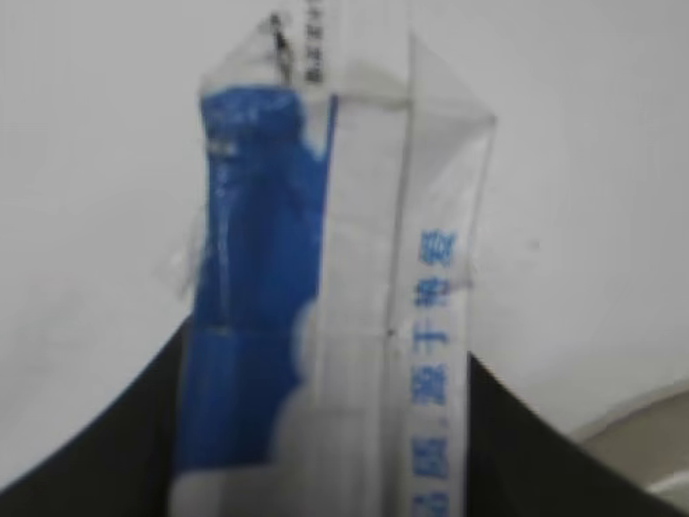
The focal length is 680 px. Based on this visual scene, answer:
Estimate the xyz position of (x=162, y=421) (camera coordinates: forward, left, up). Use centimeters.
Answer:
(8.4, 2.2, -2.0)

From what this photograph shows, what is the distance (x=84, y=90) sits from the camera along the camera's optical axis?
250 millimetres

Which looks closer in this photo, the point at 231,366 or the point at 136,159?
the point at 231,366

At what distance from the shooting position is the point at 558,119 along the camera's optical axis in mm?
205

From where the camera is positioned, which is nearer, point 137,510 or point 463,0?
point 137,510

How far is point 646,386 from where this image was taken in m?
0.195

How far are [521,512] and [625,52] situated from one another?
0.569 ft

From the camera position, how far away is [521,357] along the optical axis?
20.4 centimetres

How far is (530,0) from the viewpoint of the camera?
21.1 centimetres

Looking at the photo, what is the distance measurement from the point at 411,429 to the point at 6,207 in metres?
0.224

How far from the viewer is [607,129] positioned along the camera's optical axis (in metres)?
0.202

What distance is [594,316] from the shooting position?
19.9 centimetres

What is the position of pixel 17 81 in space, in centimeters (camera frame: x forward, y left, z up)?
(25.7, 12.5, 6.8)

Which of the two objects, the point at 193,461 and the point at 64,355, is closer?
the point at 193,461

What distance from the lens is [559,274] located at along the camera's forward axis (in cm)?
20.3

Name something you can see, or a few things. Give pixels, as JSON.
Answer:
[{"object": "milk", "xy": [330, 266]}]

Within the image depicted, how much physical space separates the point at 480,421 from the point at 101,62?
0.709ft

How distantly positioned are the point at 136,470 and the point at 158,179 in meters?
0.177
